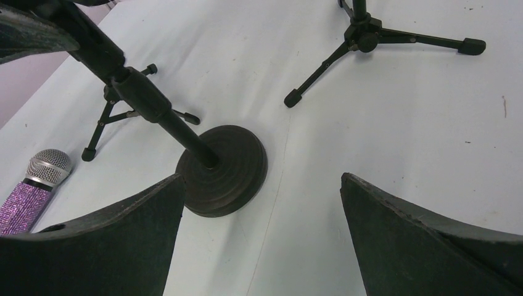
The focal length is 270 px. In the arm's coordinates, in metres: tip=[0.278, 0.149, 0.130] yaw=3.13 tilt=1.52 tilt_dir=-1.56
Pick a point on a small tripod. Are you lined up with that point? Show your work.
Small tripod: pixel (366, 34)
Spot straight below the gripper: (309, 240)
Error right in the picture ~ 0.097 m
Error up in the picture ~ 0.206 m
Picture right, in the arm's axes = (cos(yaw), sin(yaw)) = (cos(3.13), sin(3.13)) = (-1.000, 0.012)
Picture up, in the arm's axes = (-sin(yaw), cos(yaw)) = (-0.012, -1.000)
Move = error right * picture right + error up * picture up = 0.097 * (-1.000, 0.012) + 0.206 * (-0.012, -1.000) = (-0.099, -0.205) m
New position = tip + move = (0.278, 0.149) + (-0.099, -0.205) = (0.179, -0.056) m
Distance to move = sqrt((-0.099)**2 + (-0.205)**2) = 0.228 m
Lined up (within 0.02 m)? 0.228 >= 0.02, so no
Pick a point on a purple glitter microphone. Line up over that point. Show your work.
Purple glitter microphone: pixel (49, 166)
Spot straight below the gripper: (309, 240)
Error right in the picture ~ -0.350 m
Error up in the picture ~ 0.125 m
Picture right, in the arm's axes = (cos(yaw), sin(yaw)) = (cos(3.13), sin(3.13)) = (-1.000, 0.012)
Picture up, in the arm's axes = (-sin(yaw), cos(yaw)) = (-0.012, -1.000)
Move = error right * picture right + error up * picture up = -0.350 * (-1.000, 0.012) + 0.125 * (-0.012, -1.000) = (0.348, -0.129) m
New position = tip + move = (0.278, 0.149) + (0.348, -0.129) = (0.626, 0.020) m
Distance to move = sqrt(0.348**2 + (-0.129)**2) = 0.371 m
Lined up to begin with (within 0.02 m)? 0.371 >= 0.02, so no
